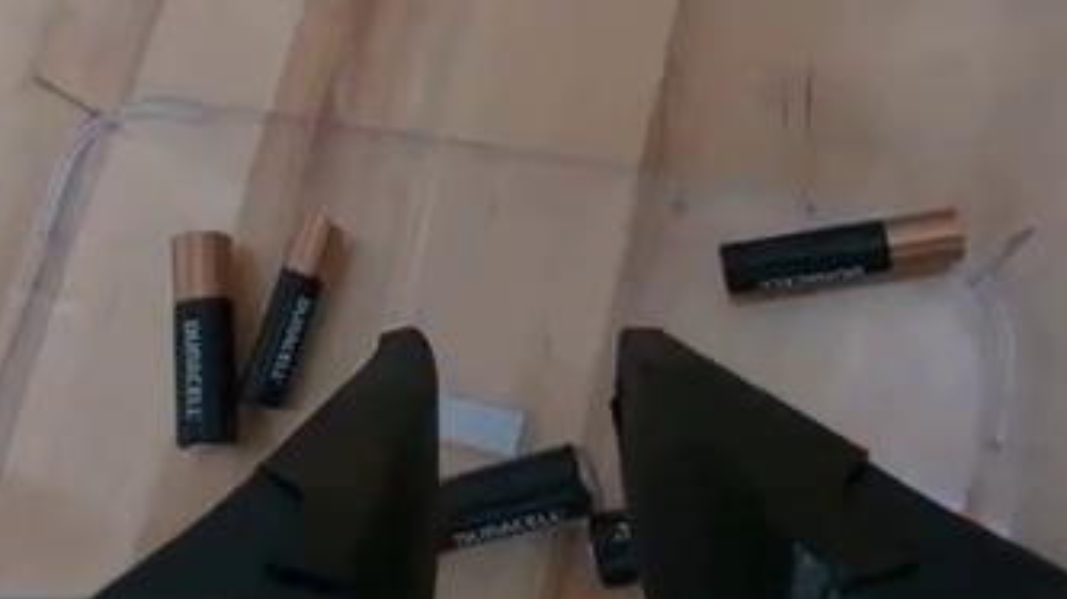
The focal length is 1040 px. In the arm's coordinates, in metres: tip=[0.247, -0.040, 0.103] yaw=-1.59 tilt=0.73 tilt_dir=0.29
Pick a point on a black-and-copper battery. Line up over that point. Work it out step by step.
Black-and-copper battery: pixel (901, 245)
Where the gripper would land: (614, 472)
Gap right in the image ≈ 0.057 m
Gap up in the image ≈ 0.038 m
Image right, in the arm's axes = (cos(yaw), sin(yaw)) = (cos(-1.59), sin(-1.59)) = (-0.019, -1.000)
Image up, in the arm's axes = (-sin(yaw), cos(yaw)) = (1.000, -0.019)
Move = gap right * image right + gap up * image up = 0.057 * (-0.019, -1.000) + 0.038 * (1.000, -0.019) = (0.037, -0.058) m
Target = tip + move = (0.247, -0.040) + (0.037, -0.058) = (0.284, -0.098) m
Length of the move = sqrt(0.037^2 + (-0.058)^2) = 0.069 m
Lined up already (within 0.02 m)? 0.069 >= 0.02, so no
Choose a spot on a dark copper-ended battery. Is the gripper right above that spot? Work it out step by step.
Dark copper-ended battery: pixel (296, 293)
Where the gripper would land: (614, 472)
Gap right in the image ≈ -0.067 m
Gap up in the image ≈ 0.041 m
Image right, in the arm's axes = (cos(yaw), sin(yaw)) = (cos(-1.59), sin(-1.59)) = (-0.019, -1.000)
Image up, in the arm's axes = (-sin(yaw), cos(yaw)) = (1.000, -0.019)
Move = gap right * image right + gap up * image up = -0.067 * (-0.019, -1.000) + 0.041 * (1.000, -0.019) = (0.042, 0.066) m
Target = tip + move = (0.247, -0.040) + (0.042, 0.066) = (0.289, 0.026) m
Length of the move = sqrt(0.042^2 + 0.066^2) = 0.078 m
Lined up (within 0.02 m)? 0.078 >= 0.02, so no
